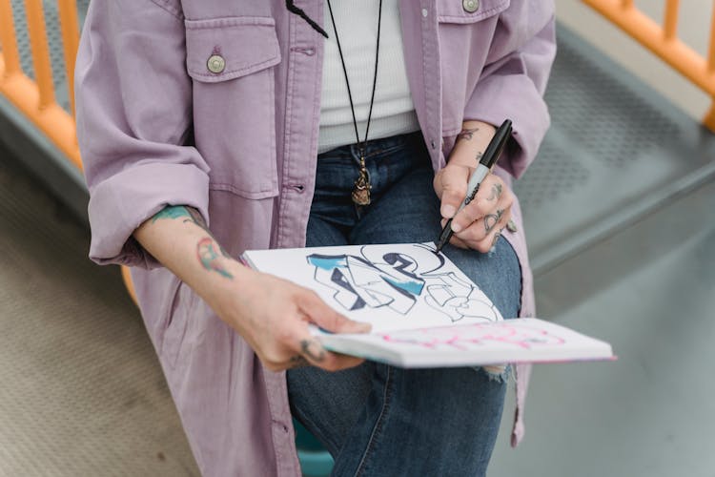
Measured across, the pendant @ [361, 186] comes to 0.02 m.
The camera is separated from the pen cap @ [497, 144] by 1.52 m.
In real life, the pendant @ [361, 186] is about 0.05 m long.
In this image, the depth of the sketchbook @ [418, 309] is roughly 1.37 m.
The pendant @ [361, 186] lies at roughly 1.59 m from the camera.
